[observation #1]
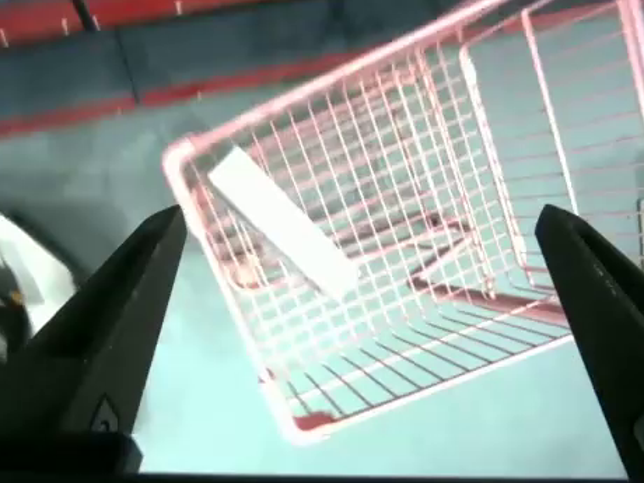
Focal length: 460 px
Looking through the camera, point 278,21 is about 96.6cm away.
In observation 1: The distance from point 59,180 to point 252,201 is 70.3cm.
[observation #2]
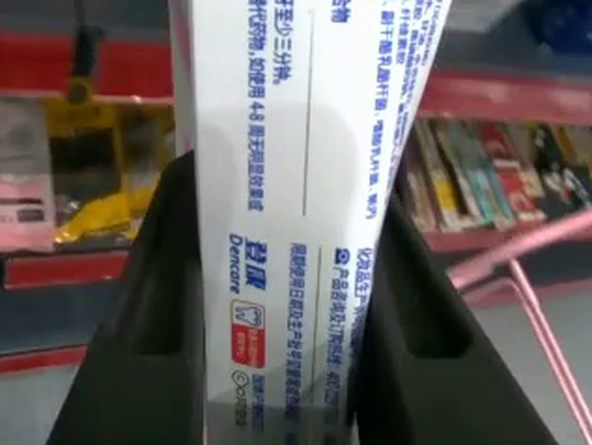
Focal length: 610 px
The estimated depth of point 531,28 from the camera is 60.5cm.
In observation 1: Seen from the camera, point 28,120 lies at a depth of 91.5cm.
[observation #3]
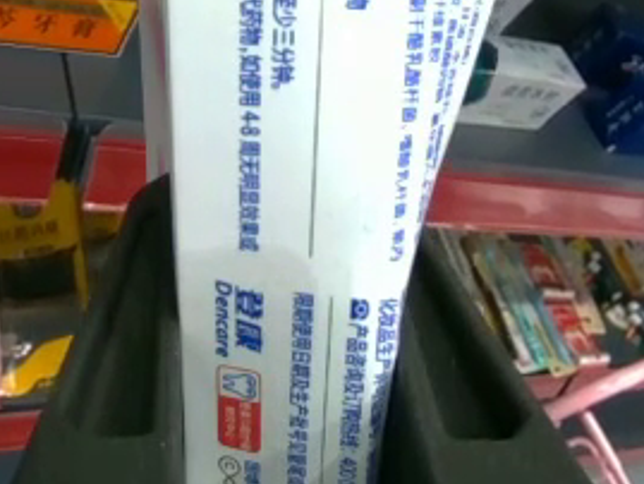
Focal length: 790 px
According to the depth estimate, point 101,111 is 37.9cm from the camera.
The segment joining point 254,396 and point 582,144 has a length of 58.8cm.
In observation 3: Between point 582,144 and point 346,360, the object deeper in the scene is point 582,144.
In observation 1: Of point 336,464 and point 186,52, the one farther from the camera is point 336,464.
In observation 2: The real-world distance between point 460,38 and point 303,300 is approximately 50.3cm.
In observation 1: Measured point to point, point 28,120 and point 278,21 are 54.4cm apart.
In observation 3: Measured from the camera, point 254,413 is 8.8cm away.
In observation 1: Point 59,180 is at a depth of 96.3cm.
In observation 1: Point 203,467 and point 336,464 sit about 34.9cm from each other.
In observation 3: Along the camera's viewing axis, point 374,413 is 8.8cm out.
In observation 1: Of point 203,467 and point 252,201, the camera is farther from point 203,467.
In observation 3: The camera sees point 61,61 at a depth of 38.3cm.
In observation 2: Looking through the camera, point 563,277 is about 173.8cm away.
